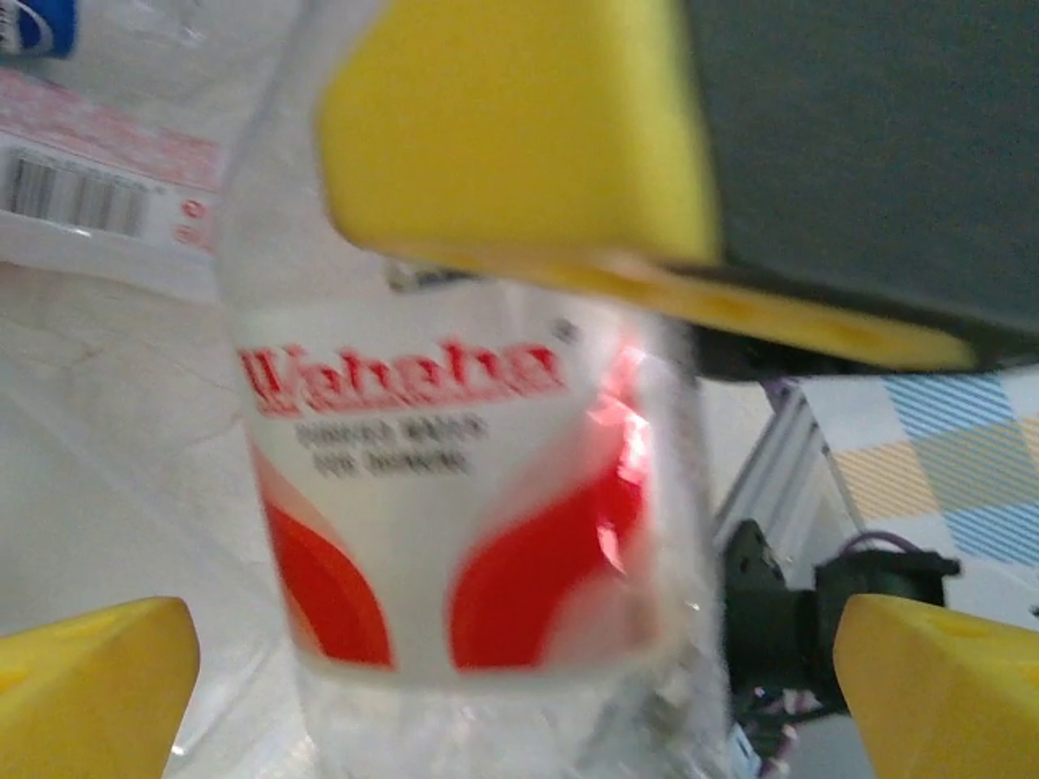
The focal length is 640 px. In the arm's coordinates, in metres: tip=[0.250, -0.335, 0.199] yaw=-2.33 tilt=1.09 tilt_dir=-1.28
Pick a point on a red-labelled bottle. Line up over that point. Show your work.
Red-labelled bottle: at (463, 489)
Spot straight below the gripper: (515, 632)
Error right in the image: about -0.019 m
Error up in the image: about 0.015 m
Image right, in the arm's axes = (cos(yaw), sin(yaw)) = (cos(-2.33), sin(-2.33)) = (-0.688, -0.725)
Image up, in the arm's axes = (-sin(yaw), cos(yaw)) = (0.725, -0.688)
Move = error right * image right + error up * image up = -0.019 * (-0.688, -0.725) + 0.015 * (0.725, -0.688) = (0.024, 0.003) m
New position = tip + move = (0.250, -0.335) + (0.024, 0.003) = (0.274, -0.332) m
Length of the move = sqrt(0.024^2 + 0.003^2) = 0.024 m
Lined up before moving (within 0.02 m)? 0.024 >= 0.02, so no
